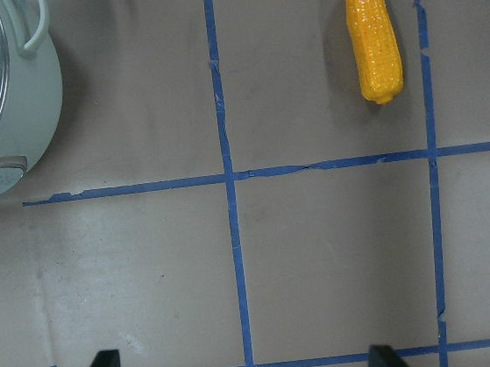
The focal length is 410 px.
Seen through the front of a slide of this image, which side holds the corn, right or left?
right
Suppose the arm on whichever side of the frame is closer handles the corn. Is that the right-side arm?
yes
